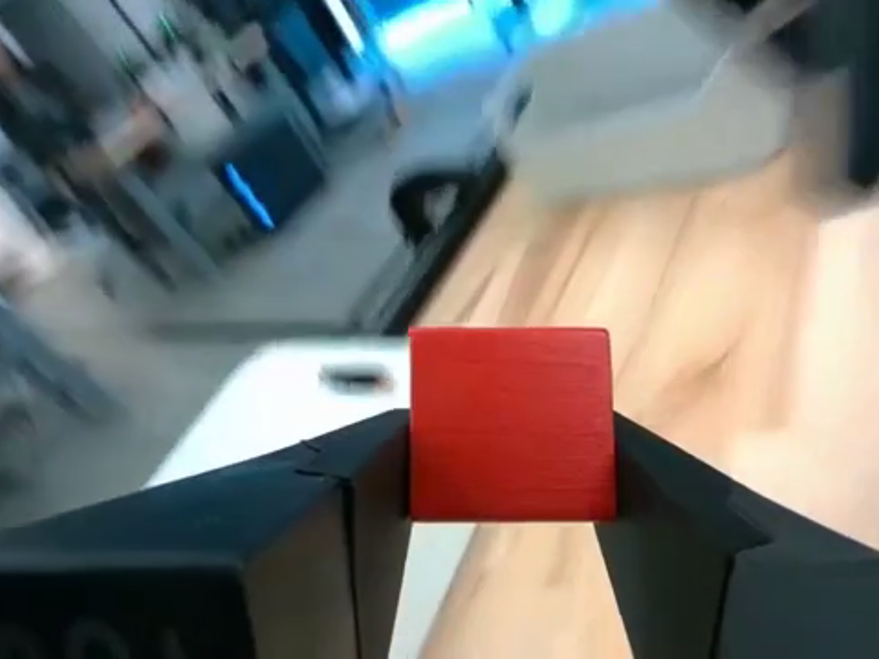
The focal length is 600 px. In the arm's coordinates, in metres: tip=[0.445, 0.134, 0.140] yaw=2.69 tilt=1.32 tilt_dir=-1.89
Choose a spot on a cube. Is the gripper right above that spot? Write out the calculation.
Cube: pixel (511, 425)
Where the gripper would land: (498, 439)
Offset right in the image: about 0.007 m
Offset up in the image: about -0.011 m (as if seen from straight overhead; perspective puts the point's pixel above the landing spot)
Image right, in the arm's axes = (cos(yaw), sin(yaw)) = (cos(2.69), sin(2.69)) = (-0.900, 0.436)
Image up, in the arm's axes = (-sin(yaw), cos(yaw)) = (-0.436, -0.900)
Move = offset right * image right + offset up * image up = 0.007 * (-0.900, 0.436) + (-0.011) * (-0.436, -0.900) = (-0.002, 0.013) m
Target = tip + move = (0.445, 0.134) + (-0.002, 0.013) = (0.443, 0.147) m
Length of the move = sqrt((-0.002)^2 + 0.013^2) = 0.013 m
Lined up (within 0.02 m)? 0.013 < 0.02, so yes
